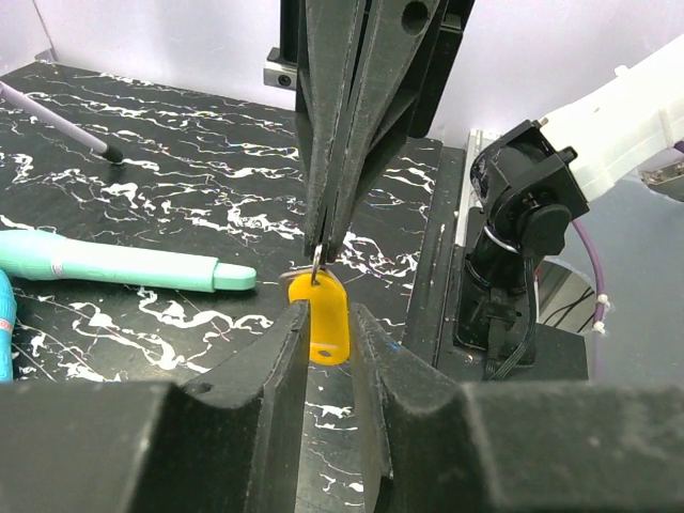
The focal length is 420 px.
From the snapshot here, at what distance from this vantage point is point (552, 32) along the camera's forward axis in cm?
51.5

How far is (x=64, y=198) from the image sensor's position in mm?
468

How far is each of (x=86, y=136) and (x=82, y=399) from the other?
20.91 inches

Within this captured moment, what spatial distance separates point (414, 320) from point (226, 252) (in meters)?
0.198

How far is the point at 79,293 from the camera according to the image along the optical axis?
1.243ft

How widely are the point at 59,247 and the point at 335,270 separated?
0.821 ft

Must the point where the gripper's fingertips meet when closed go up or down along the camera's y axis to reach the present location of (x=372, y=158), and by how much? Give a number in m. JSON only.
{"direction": "up", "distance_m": 0.060}

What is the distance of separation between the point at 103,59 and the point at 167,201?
433 millimetres

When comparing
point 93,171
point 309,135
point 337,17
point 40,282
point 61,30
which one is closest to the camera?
point 337,17

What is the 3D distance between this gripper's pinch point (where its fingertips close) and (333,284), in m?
0.010

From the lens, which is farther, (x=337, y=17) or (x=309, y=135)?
(x=309, y=135)

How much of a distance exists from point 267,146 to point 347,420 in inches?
15.21

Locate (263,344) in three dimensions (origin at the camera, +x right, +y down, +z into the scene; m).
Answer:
(-0.017, 0.020, 0.100)

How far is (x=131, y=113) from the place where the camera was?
0.607 metres

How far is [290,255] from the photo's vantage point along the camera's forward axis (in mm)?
430

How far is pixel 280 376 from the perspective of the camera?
0.271ft

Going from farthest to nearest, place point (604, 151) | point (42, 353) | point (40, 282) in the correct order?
point (40, 282)
point (42, 353)
point (604, 151)

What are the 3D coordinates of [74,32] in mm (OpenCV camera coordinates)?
(-444, -388, 706)

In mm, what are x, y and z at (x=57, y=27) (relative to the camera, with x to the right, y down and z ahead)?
(-476, -400, 710)

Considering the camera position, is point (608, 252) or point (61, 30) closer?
point (608, 252)

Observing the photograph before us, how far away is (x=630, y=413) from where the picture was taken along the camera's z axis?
32mm

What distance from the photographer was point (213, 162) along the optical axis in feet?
1.748

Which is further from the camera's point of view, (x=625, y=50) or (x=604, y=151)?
(x=625, y=50)

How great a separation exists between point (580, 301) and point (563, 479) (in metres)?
0.449

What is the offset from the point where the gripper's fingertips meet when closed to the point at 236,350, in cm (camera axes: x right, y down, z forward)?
(-8.0, 5.7, 20.0)

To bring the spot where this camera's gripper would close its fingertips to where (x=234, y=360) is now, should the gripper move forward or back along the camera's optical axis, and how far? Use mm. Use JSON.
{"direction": "back", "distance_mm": 59}

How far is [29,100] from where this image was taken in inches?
15.90
